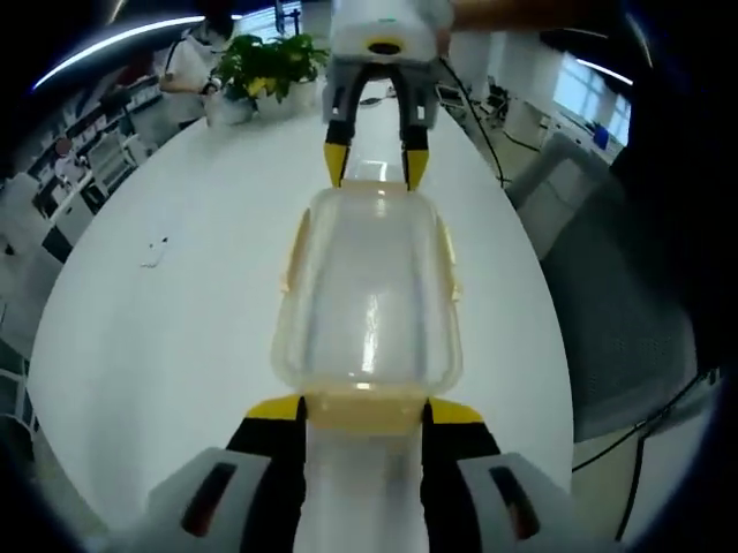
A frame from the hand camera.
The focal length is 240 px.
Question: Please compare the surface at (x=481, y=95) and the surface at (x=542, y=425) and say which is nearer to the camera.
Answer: surface at (x=542, y=425)

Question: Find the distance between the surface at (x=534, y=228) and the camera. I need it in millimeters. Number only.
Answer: 354

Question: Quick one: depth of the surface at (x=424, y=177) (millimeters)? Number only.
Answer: 386

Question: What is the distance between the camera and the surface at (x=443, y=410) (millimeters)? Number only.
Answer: 92

